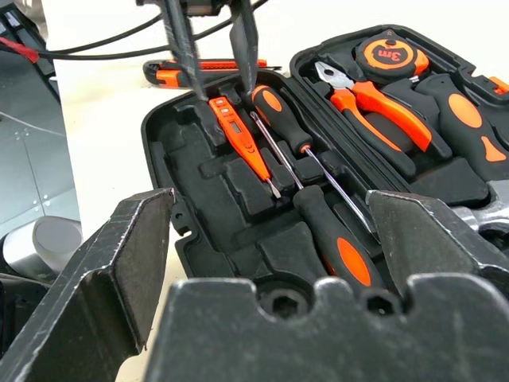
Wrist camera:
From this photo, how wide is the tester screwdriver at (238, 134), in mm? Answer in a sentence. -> The real width of the tester screwdriver at (238, 134) is roughly 17 millimeters.
